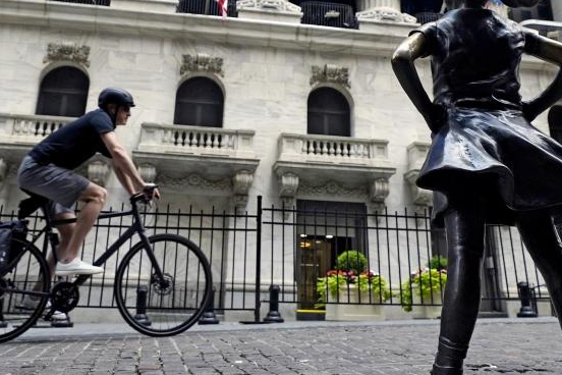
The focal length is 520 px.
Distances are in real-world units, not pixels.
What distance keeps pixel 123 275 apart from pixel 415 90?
11.9ft

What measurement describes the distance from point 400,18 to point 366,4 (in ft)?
5.34

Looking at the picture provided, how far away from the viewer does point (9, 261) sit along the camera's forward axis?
452cm

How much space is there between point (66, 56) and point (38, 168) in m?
13.4

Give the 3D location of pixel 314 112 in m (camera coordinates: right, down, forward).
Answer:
(1.12, -2.60, 17.89)

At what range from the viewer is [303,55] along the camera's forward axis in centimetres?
1797

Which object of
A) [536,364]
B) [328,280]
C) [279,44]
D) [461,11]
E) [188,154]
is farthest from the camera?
[279,44]

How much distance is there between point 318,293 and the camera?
12457mm

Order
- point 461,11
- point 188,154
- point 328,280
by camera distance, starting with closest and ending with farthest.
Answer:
1. point 461,11
2. point 328,280
3. point 188,154

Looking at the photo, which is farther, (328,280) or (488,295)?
(488,295)

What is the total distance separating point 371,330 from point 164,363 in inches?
166

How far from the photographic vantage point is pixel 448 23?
8.35 feet

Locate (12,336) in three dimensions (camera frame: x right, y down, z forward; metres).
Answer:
(-2.45, 1.36, 4.69)

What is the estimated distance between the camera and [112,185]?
15257 millimetres

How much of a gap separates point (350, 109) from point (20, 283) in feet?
48.1

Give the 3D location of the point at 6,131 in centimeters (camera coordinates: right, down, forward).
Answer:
(-805, -163, 1466)

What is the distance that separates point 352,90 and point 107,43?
27.9ft

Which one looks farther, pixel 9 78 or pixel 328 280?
pixel 9 78

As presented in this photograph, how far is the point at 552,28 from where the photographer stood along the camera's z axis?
20258 millimetres

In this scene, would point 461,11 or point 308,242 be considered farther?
point 308,242

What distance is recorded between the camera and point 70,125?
4672 millimetres

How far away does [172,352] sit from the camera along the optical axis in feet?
14.2

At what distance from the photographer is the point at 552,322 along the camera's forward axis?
9.10 m
